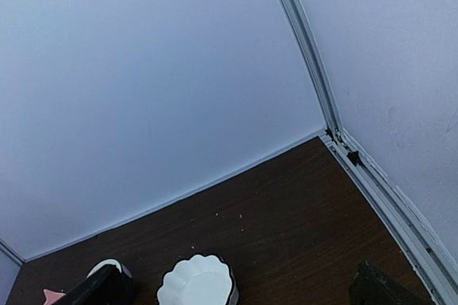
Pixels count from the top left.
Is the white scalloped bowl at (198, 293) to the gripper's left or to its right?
Left.
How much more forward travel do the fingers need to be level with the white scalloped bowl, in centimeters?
19.2cm.
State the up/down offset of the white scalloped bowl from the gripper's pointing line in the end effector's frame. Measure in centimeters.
Down: 30.0cm.
